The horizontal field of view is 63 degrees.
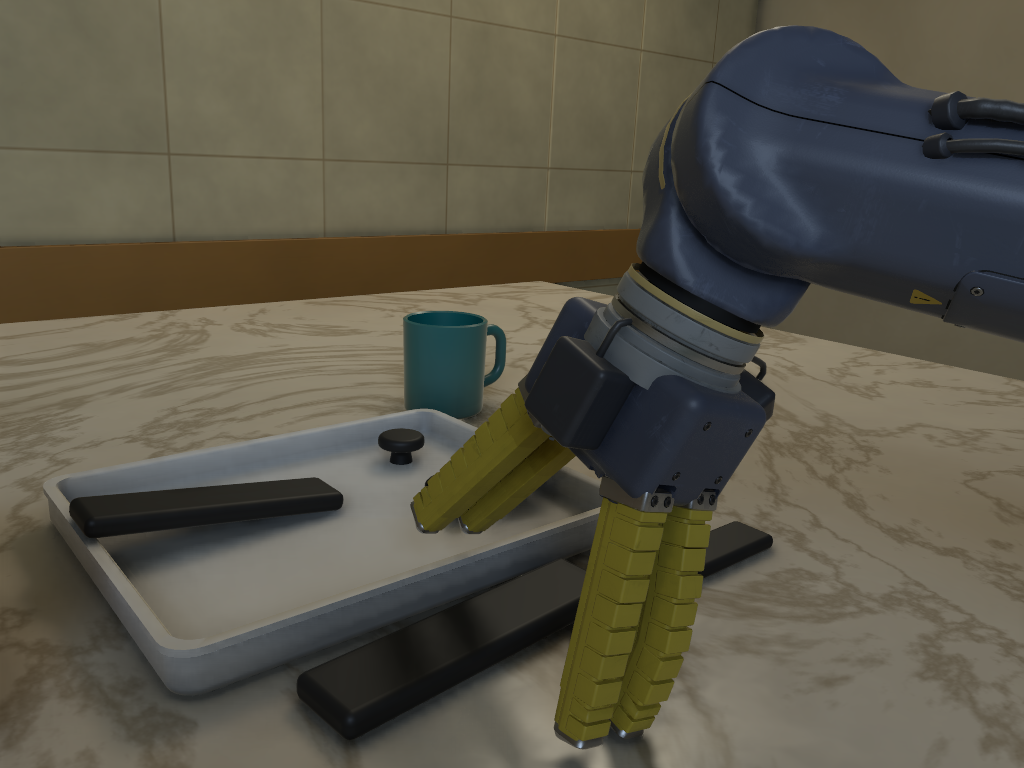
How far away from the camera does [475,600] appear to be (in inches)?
17.32

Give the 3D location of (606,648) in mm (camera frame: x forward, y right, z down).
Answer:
(330, 38, 105)

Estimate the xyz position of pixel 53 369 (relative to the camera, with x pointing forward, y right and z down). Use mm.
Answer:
(889, -491, -16)

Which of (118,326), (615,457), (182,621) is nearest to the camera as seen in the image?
(615,457)

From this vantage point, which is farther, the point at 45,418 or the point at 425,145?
the point at 425,145

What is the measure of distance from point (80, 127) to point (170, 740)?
3.858 feet

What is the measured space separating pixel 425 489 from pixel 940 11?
6.523 feet

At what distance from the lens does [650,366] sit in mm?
324

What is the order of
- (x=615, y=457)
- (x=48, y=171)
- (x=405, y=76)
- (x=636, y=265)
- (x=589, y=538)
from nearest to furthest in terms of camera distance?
(x=615, y=457) < (x=636, y=265) < (x=589, y=538) < (x=48, y=171) < (x=405, y=76)

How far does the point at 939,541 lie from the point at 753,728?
0.28 metres

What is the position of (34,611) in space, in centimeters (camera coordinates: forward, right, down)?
(43.6, -25.1, 11.9)

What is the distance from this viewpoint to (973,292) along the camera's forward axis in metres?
0.28

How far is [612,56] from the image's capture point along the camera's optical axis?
6.327ft

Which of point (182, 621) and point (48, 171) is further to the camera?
point (48, 171)

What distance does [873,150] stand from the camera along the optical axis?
27.9cm

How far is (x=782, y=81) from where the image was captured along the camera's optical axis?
11.69 inches

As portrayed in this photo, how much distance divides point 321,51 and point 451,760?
1.39 m

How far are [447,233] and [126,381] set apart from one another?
97.4cm

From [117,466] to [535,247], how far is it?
1.42 metres

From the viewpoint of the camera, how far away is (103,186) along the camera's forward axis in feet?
4.26

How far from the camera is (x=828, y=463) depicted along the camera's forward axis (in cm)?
71.3

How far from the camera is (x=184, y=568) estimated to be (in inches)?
18.63

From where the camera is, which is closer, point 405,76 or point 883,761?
point 883,761
